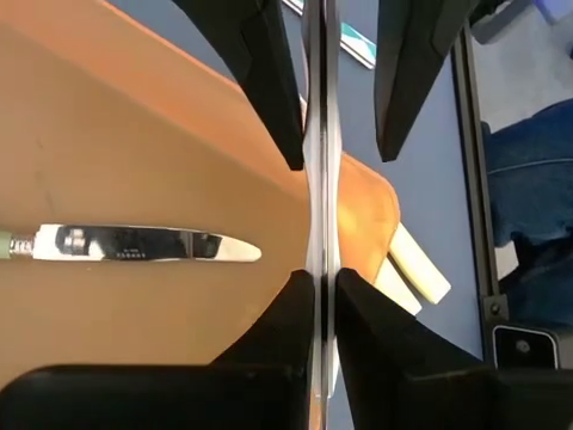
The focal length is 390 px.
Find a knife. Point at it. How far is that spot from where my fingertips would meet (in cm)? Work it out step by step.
Where the fingertips would meet: pixel (321, 286), depth ≈ 11.0 cm
Knife: pixel (62, 243), depth ≈ 19.0 cm
Forward = object depth - fingertip depth = 19.0 - 11.0 = 8.0 cm
Right of the fingertips ≈ -12.0 cm
Down from the fingertips ≈ -0.7 cm
Distance = √(forward² + right² + down²) = √(8.0² + (-12.0)² + (-0.7)²) = 14.4 cm
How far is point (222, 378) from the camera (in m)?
0.04
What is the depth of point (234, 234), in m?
0.23
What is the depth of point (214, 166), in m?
0.23
